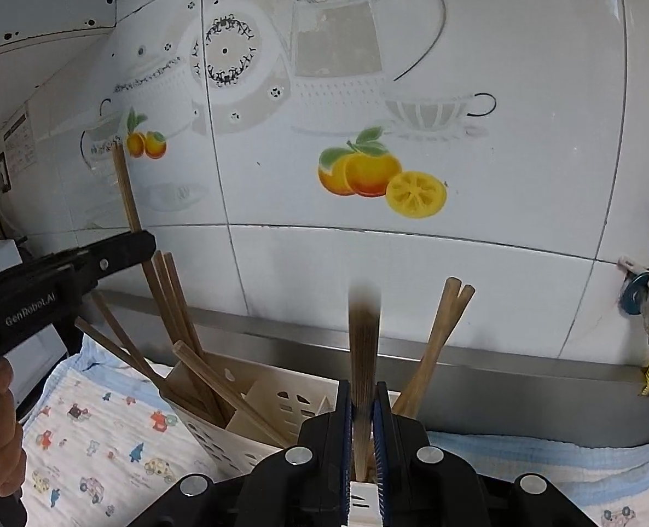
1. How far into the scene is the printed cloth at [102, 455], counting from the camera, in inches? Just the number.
12.5
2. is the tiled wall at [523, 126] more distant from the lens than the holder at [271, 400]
No.
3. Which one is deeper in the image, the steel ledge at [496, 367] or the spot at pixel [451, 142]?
steel ledge at [496, 367]
